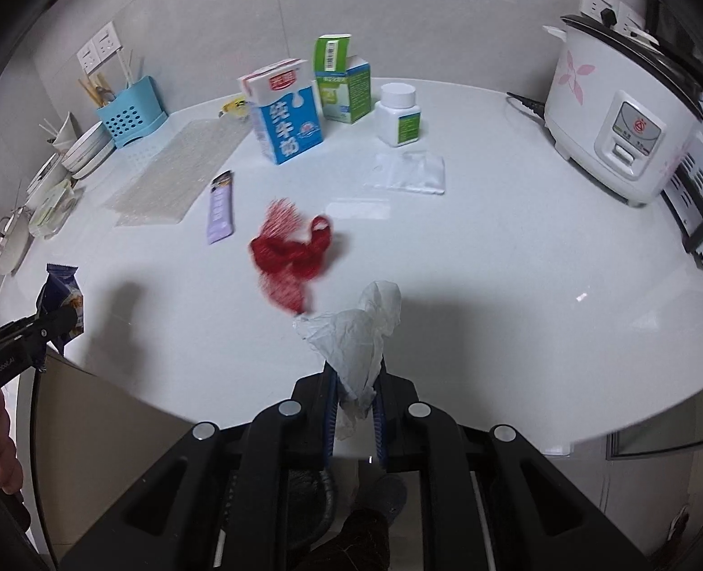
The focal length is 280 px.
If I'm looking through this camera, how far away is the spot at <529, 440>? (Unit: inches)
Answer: about 5.4 inches
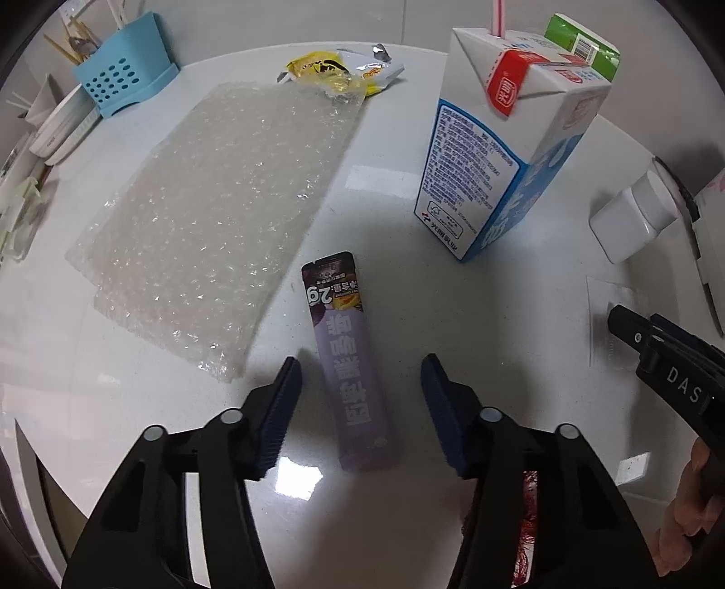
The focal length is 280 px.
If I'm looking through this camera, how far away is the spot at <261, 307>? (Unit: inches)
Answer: about 5.3 inches
